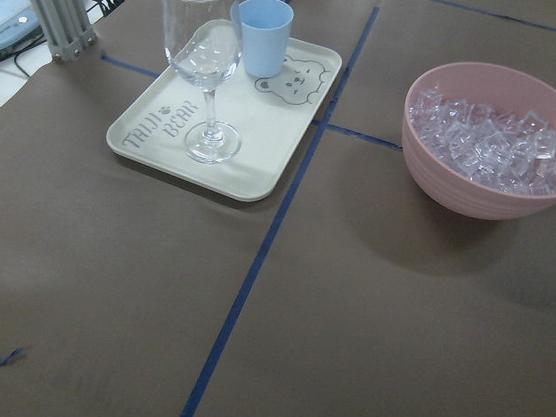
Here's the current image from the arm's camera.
Report the point-to-point distance between the spot at (x=437, y=200) and the spot at (x=347, y=241). [centimetres] Number only.
10.7
How far does the camera sit from the spot at (x=449, y=297) (centimetres)? Number only.
42.0
Give me the range from the camera to the spot at (x=437, y=200). [centimetres] Number only.
44.7
What's the depth of the spot at (x=491, y=402) in this frame (centimetres)? Number only.
36.4
Not the pixel distance, the real one: how far is the spot at (x=449, y=297) from the spot at (x=346, y=329) (centimetres)? Number only.
11.4
In three-dimensional space, how far apart are the spot at (x=491, y=402) and the spot at (x=313, y=404) (centimetres)? Number only.
15.8
I want to know how far the spot at (x=346, y=329) is from the camera. [centimetres] Number only.
39.5
Guess how far the spot at (x=354, y=265) is from the lens. [centimetres] Number only.
43.5
